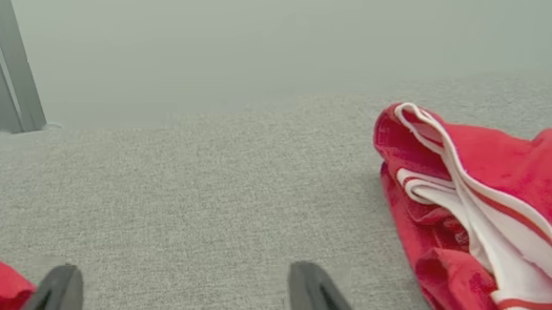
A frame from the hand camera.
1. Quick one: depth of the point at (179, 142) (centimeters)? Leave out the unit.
37.2
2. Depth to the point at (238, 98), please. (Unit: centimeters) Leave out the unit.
74.9
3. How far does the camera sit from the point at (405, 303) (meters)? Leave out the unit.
0.233
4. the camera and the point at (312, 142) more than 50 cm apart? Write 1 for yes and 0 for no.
0
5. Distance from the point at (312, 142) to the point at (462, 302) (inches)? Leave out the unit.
7.1
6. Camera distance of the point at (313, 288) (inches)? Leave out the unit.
3.8
